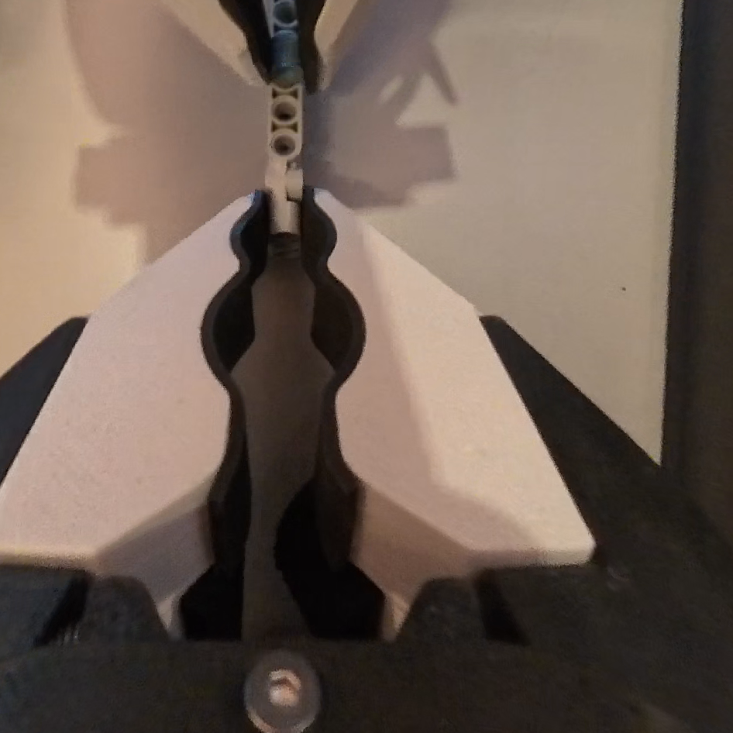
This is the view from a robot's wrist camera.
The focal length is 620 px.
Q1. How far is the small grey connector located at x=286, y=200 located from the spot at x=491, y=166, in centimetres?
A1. 6.0 cm

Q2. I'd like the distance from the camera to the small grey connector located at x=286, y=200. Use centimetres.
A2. 13.0 cm

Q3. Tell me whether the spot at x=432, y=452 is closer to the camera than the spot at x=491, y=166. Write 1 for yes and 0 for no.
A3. 1

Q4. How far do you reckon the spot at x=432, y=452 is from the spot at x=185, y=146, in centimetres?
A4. 11.1 cm

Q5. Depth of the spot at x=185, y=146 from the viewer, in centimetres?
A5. 14.9 cm

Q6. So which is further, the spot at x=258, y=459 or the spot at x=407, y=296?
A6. the spot at x=258, y=459

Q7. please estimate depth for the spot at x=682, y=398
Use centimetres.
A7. 15.6 cm

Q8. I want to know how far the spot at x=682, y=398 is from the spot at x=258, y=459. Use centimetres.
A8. 9.8 cm

